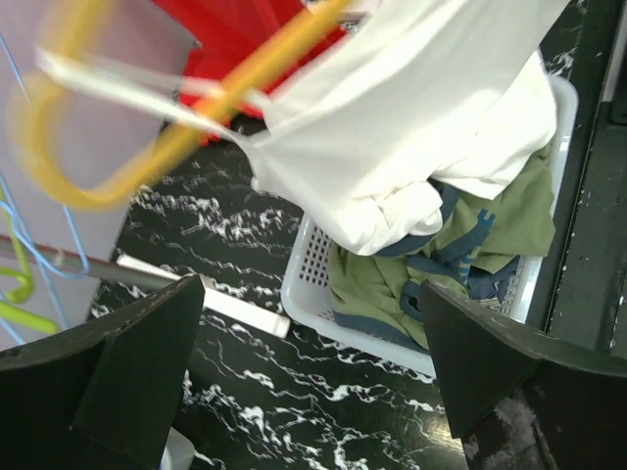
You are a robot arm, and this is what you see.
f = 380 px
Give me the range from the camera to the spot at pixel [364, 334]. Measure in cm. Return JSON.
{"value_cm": 42.7}
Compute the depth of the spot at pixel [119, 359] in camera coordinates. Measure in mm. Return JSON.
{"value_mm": 87}
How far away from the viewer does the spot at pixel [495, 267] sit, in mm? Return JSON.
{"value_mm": 391}
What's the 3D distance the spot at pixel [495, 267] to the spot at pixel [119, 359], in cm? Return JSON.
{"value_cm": 38.1}
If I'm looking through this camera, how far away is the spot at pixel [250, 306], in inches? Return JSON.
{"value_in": 23.0}
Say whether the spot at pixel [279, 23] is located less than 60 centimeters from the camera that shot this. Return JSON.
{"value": true}
